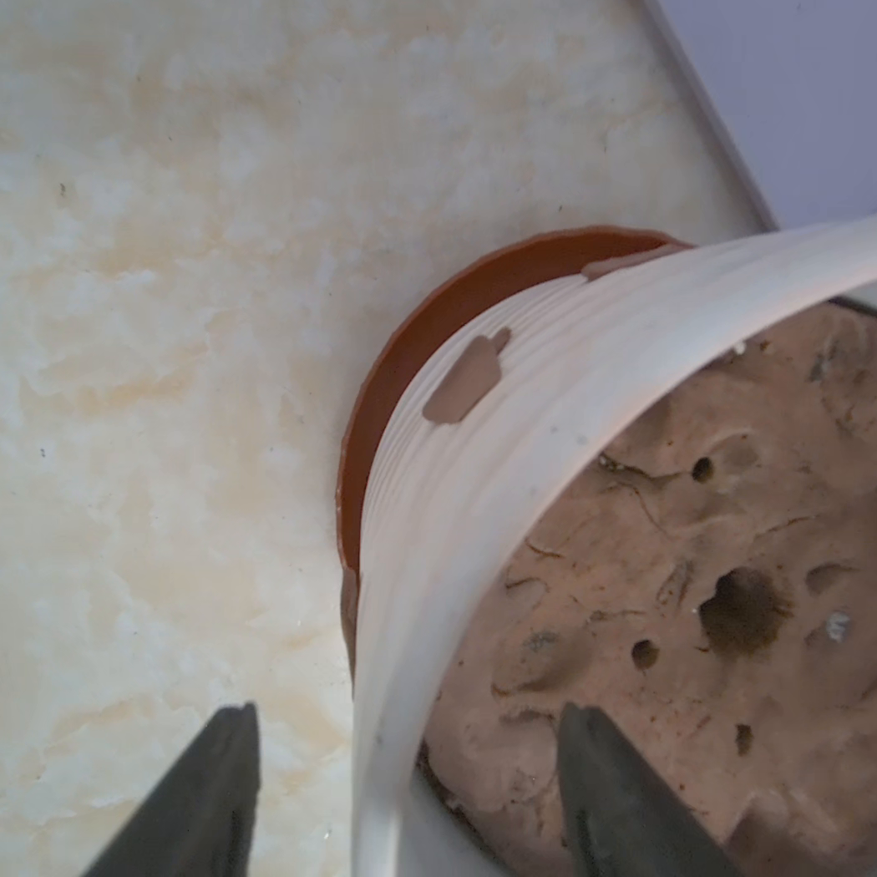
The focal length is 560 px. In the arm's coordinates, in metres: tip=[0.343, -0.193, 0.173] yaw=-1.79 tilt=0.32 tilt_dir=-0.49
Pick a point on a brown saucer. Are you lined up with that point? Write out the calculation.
Brown saucer: pixel (374, 393)
Where the gripper would land: (389, 717)
Offset right in the image: about 0.006 m, after correcting for the viewing angle (in raw pixels, the point is left of the landing spot)
Offset up in the image: about 0.031 m
Image right, in the arm's axes = (cos(yaw), sin(yaw)) = (cos(-1.79), sin(-1.79)) = (-0.217, -0.976)
Image up, in the arm's axes = (-sin(yaw), cos(yaw)) = (0.976, -0.217)
Move = offset right * image right + offset up * image up = 0.006 * (-0.217, -0.976) + 0.031 * (0.976, -0.217) = (0.029, -0.013) m
Target = tip + move = (0.343, -0.193) + (0.029, -0.013) = (0.372, -0.206) m
Distance to move = sqrt(0.029^2 + (-0.013)^2) = 0.032 m
Lined up (within 0.02 m)? 0.032 >= 0.02, so no
